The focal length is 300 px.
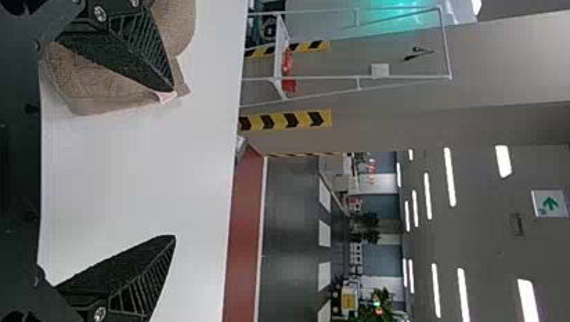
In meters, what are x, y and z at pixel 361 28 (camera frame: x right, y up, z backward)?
(0.602, 1.042, -2.333)

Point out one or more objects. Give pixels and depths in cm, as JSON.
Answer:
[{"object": "little sign", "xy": [549, 202], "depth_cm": 244.7}]

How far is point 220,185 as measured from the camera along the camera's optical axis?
0.511 m

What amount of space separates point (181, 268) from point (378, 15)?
2430 mm

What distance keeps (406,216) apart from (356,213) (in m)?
3.018

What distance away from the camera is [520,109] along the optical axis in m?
1.923

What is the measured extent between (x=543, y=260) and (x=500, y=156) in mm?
1329

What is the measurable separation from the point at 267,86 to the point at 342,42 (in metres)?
0.684

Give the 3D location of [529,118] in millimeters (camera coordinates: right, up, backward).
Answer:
(1695, 298, -2026)

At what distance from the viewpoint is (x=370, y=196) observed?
14756 millimetres

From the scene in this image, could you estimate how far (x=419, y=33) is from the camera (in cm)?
218.0

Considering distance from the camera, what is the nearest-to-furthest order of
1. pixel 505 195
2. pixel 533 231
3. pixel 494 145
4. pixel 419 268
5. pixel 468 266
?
pixel 494 145
pixel 533 231
pixel 505 195
pixel 468 266
pixel 419 268

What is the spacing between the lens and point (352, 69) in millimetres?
2268

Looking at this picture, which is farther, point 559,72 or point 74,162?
point 559,72

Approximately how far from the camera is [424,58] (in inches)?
83.52

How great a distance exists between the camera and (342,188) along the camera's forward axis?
8541mm

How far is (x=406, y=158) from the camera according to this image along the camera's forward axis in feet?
38.259

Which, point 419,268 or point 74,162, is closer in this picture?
point 74,162
